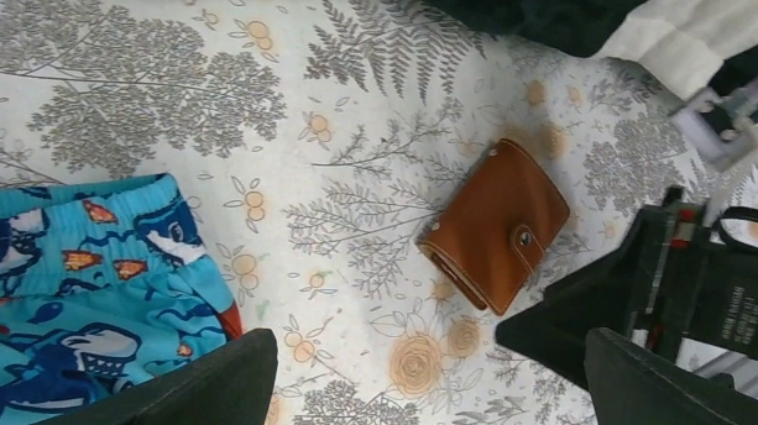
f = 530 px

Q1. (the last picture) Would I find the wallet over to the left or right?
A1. right

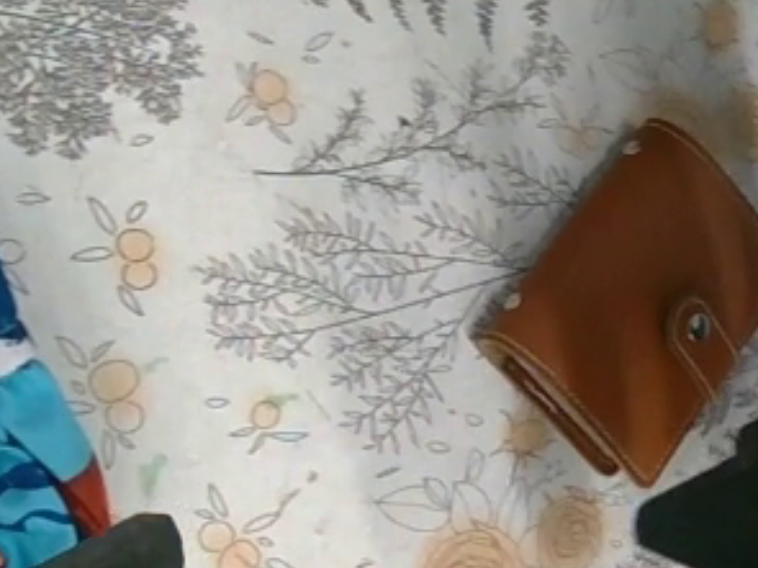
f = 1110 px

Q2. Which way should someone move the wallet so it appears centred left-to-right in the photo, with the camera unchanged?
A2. left

